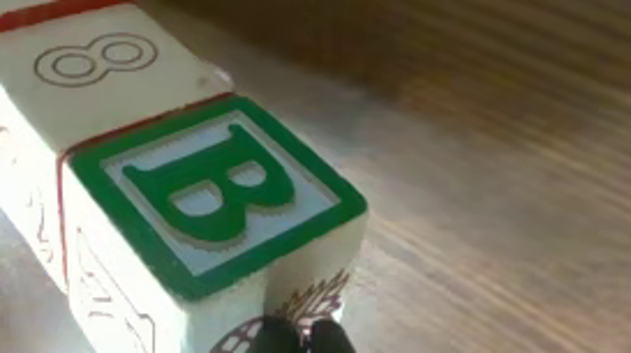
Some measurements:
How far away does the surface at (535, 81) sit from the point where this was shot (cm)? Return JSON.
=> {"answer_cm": 10.0}
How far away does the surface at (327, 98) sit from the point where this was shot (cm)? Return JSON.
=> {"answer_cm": 12.7}
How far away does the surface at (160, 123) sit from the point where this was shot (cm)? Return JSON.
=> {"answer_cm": 10.5}
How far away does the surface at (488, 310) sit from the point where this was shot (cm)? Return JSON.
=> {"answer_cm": 12.4}
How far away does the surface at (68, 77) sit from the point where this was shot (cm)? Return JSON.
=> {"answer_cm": 10.9}
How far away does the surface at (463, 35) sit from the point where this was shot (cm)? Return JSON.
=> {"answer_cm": 10.4}
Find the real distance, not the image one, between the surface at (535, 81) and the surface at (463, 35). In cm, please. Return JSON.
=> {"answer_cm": 1.2}
